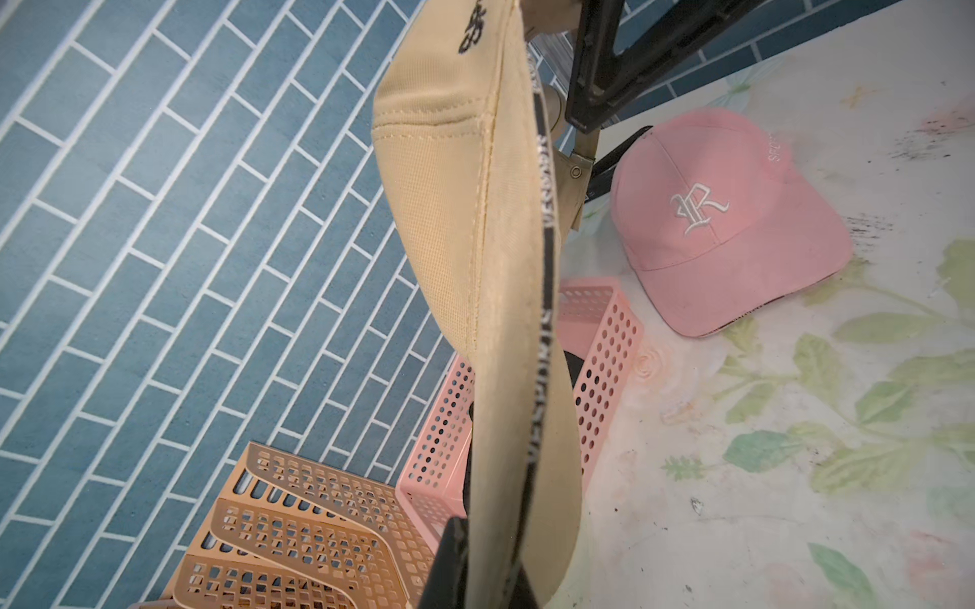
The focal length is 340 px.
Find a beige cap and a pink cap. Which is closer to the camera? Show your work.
Beige cap: pixel (462, 144), depth ≈ 12.1 cm
Pink cap: pixel (733, 235), depth ≈ 33.2 cm
Compare the depths: 12.1 < 33.2
Closer: beige cap
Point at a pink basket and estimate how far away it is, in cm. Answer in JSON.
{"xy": [438, 470], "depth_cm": 52.9}
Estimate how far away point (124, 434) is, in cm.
40.3
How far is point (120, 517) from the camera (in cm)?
40.7
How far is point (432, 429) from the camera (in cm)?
53.2
